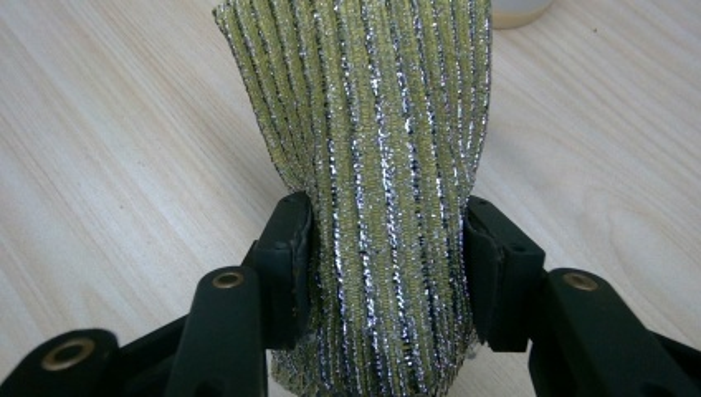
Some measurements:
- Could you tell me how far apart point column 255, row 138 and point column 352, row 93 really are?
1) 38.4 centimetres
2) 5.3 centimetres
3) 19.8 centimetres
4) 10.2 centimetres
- 4
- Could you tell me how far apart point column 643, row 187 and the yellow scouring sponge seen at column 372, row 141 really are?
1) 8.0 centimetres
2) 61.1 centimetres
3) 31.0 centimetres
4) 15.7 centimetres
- 4
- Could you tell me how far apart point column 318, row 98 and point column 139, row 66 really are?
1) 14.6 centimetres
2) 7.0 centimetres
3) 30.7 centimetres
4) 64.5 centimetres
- 1
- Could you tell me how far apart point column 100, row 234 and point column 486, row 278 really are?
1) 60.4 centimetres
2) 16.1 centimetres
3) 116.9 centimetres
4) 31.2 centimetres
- 2
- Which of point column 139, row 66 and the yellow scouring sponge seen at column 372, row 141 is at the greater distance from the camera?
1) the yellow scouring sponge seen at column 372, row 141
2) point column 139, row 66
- 2
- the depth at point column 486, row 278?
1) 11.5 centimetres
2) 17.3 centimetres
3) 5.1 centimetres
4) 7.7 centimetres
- 4
